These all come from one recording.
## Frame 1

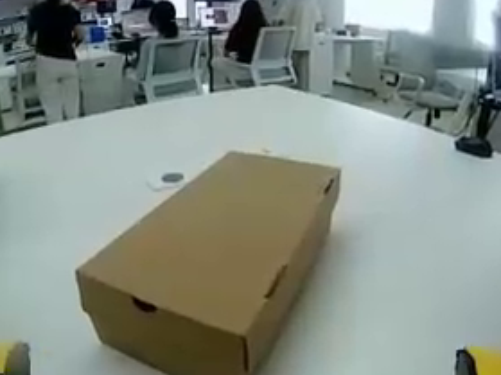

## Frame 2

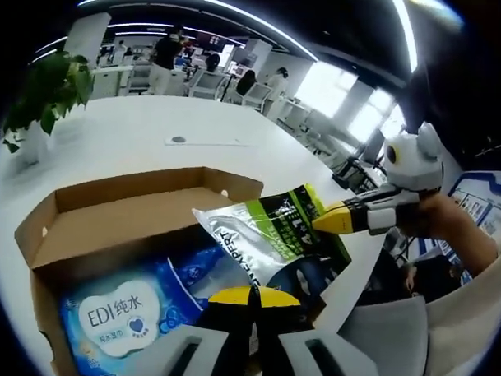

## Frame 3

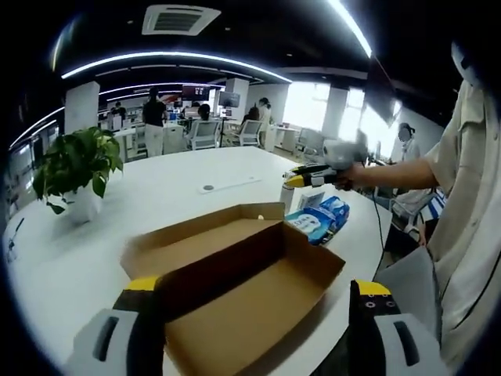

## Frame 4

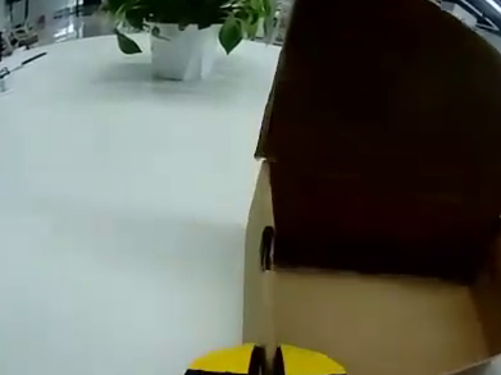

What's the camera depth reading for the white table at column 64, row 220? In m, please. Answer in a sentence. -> The white table at column 64, row 220 is at a depth of 0.231 meters.
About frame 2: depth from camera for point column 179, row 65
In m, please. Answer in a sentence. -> The distance from the camera to point column 179, row 65 is 3.525 meters.
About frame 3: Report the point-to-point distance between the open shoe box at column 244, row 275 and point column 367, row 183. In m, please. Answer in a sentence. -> Measured in 3D, the distance from the open shoe box at column 244, row 275 to point column 367, row 183 is 0.384 meters.
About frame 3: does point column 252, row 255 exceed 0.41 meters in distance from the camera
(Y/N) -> N.
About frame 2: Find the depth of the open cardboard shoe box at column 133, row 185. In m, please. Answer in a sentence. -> Along the camera's viewing axis, the open cardboard shoe box at column 133, row 185 is 0.240 meters out.
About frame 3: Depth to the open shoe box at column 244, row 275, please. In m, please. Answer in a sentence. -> Along the camera's viewing axis, the open shoe box at column 244, row 275 is 0.305 meters out.
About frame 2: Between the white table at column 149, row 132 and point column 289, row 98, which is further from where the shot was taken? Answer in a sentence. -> Between point column 289, row 98 and the white table at column 149, row 132, the greater distance from the camera belongs to point column 289, row 98.
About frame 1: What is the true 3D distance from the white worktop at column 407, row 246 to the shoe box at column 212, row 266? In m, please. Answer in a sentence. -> Measured in 3D, the distance from the white worktop at column 407, row 246 to the shoe box at column 212, row 266 is 0.293 meters.
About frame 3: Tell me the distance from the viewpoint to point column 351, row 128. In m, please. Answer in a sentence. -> From the lens, point column 351, row 128 is about 3.504 meters away.
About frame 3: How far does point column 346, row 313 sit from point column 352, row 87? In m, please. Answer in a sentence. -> As the crow flies, point column 352, row 87 to point column 346, row 313 is 4.936 meters.
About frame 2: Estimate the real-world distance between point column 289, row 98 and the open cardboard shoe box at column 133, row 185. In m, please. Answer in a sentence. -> Going straight from point column 289, row 98 to the open cardboard shoe box at column 133, row 185 covers 5.016 meters.
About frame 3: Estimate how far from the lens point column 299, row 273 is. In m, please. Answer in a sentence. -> Point column 299, row 273 appears at a camera distance of 0.320 meters.
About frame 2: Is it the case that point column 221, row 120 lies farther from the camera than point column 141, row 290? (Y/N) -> Y.
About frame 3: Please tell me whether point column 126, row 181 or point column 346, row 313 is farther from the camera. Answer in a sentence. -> Depth comparison of point column 126, row 181 and point column 346, row 313: the farther is point column 126, row 181.
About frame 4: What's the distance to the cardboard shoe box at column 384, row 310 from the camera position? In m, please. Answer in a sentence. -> The range from the camera to the cardboard shoe box at column 384, row 310 is 0.196 meters.
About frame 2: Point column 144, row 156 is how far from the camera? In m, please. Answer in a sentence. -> The estimated depth of point column 144, row 156 from the camera is 0.357 meters.
